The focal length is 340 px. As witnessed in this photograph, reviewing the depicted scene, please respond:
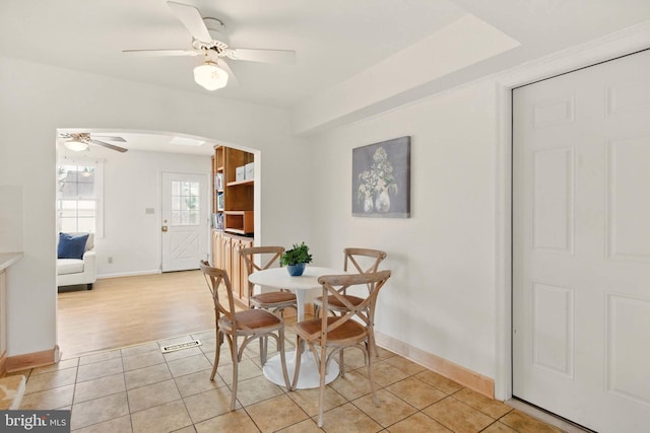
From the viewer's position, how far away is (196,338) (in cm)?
336

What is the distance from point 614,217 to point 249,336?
2.32 m

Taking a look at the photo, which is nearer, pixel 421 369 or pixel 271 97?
pixel 421 369

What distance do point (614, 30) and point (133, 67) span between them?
10.9 feet

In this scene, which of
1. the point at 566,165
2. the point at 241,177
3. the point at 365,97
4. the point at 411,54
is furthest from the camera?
the point at 241,177

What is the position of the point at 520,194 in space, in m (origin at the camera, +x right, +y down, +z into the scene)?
(1.31, -0.15, 2.26)

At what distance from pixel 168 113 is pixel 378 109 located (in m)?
2.05

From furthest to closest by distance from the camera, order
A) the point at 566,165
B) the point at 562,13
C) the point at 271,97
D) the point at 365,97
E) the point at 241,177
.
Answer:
the point at 241,177 → the point at 271,97 → the point at 365,97 → the point at 566,165 → the point at 562,13

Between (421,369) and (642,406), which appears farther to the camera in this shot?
(421,369)

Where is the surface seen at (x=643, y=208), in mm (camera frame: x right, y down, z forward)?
(1661, -42, 1756)

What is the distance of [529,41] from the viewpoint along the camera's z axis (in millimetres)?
1854

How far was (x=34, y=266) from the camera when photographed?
2771 mm

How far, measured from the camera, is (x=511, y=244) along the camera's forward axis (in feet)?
7.51

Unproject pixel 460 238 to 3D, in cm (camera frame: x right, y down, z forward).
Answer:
(101, 17, 251)

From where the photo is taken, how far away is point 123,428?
1.96 metres

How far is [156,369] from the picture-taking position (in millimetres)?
2695

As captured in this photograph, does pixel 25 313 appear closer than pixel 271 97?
Yes

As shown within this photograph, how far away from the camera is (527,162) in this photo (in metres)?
2.21

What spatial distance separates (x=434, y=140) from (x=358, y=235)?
49.5 inches

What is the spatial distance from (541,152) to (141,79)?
131 inches

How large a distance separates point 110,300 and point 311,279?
12.0 ft

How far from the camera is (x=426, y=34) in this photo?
233cm

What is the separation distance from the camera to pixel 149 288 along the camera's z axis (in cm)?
545
